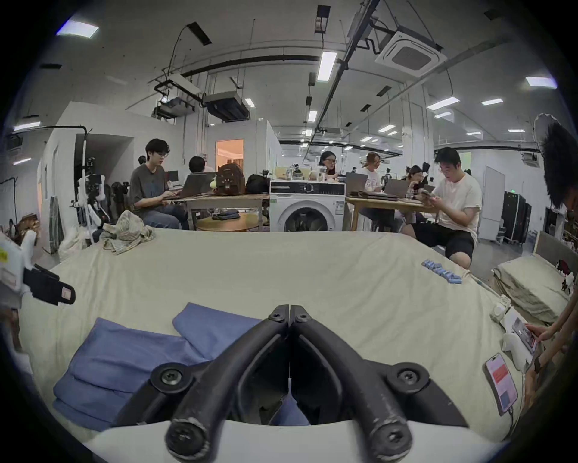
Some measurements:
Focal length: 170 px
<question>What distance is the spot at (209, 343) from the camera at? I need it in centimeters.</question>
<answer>Approximately 24.2 cm.</answer>
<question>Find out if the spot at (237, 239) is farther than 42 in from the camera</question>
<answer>No</answer>
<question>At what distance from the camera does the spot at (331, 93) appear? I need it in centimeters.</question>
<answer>Estimated at 385.1 cm.</answer>
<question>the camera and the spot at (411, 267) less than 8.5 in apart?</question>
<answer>No</answer>
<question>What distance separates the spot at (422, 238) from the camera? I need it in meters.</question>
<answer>The spot at (422, 238) sits about 1.150 m away.</answer>
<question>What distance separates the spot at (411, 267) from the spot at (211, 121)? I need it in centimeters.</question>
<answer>713.1 cm or so.</answer>
